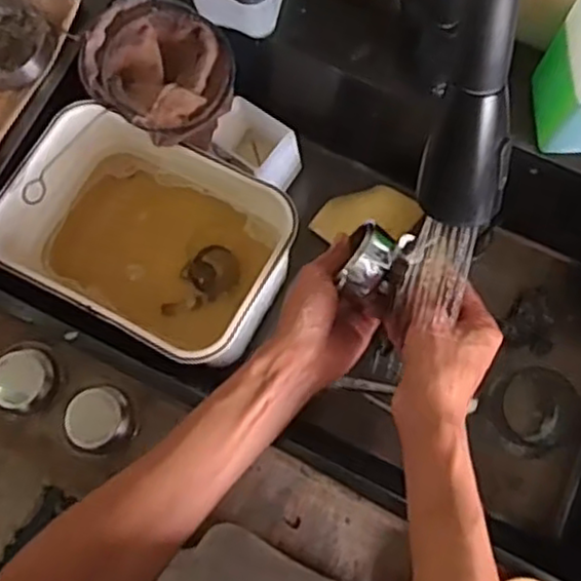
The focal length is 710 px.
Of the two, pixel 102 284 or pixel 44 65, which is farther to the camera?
pixel 102 284

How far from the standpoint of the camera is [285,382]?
1.864ft

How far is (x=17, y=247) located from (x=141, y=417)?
0.818 feet

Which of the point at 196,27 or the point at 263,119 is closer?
the point at 196,27

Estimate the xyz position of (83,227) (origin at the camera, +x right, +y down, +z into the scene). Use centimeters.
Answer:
(-24.5, -7.9, 85.2)

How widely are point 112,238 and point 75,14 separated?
259 mm

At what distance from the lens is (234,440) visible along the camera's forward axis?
55.4 centimetres

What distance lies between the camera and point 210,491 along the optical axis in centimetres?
54.6

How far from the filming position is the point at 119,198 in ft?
2.810

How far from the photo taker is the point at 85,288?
2.787 ft

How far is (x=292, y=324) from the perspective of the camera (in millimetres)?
579

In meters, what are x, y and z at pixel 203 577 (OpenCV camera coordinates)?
(-0.066, 0.217, 0.589)

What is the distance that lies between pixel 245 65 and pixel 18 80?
0.294 metres

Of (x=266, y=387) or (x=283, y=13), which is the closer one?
(x=266, y=387)

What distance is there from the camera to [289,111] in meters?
0.939

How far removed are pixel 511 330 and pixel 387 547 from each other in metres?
0.348

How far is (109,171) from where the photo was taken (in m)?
0.848

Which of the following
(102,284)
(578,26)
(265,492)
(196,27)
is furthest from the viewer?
(102,284)

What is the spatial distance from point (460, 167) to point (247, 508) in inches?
15.21

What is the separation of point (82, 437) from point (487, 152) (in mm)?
435

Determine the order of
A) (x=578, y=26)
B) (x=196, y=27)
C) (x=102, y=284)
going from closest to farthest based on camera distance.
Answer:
(x=578, y=26) → (x=196, y=27) → (x=102, y=284)

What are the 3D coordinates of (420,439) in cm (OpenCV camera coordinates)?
(9.4, 10.4, 52.3)

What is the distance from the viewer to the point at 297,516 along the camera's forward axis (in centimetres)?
65.1
